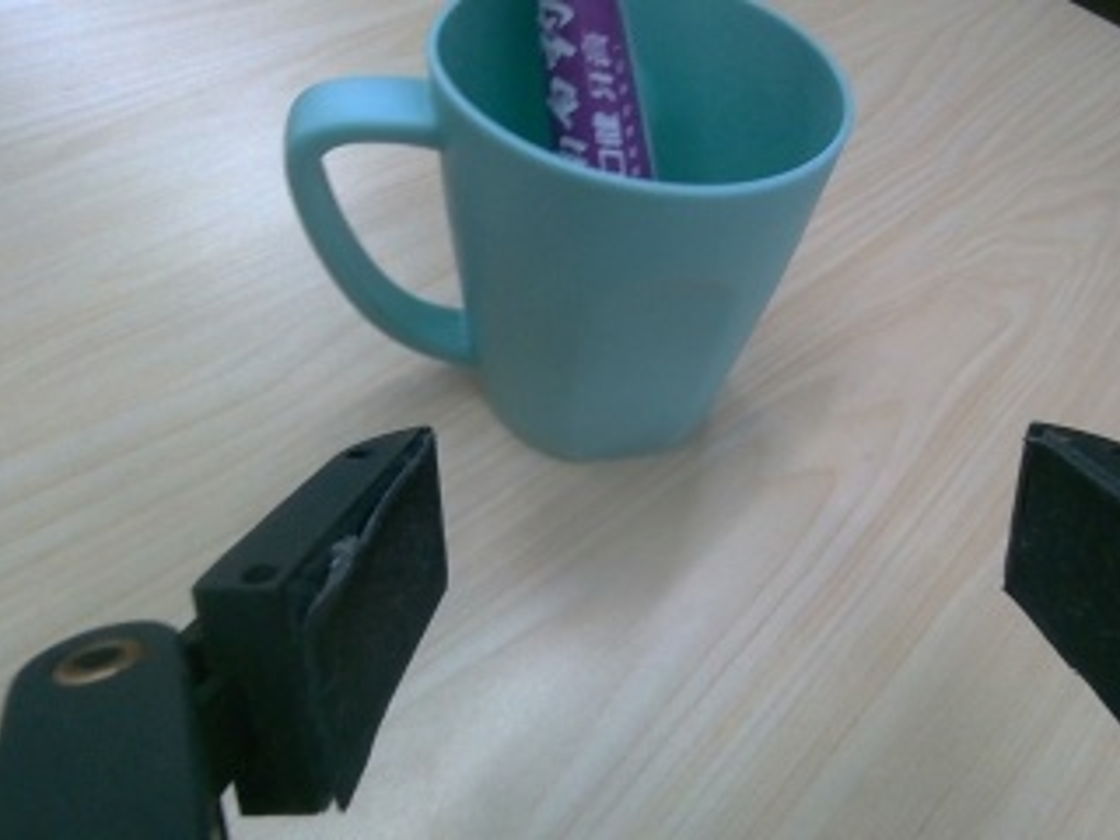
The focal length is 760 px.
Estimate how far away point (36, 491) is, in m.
0.185
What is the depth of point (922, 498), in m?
0.230
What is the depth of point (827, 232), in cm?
30.0
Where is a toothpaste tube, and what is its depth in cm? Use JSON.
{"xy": [600, 138], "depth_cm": 16.1}
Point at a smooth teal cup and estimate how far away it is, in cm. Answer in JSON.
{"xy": [621, 271], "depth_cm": 14.7}
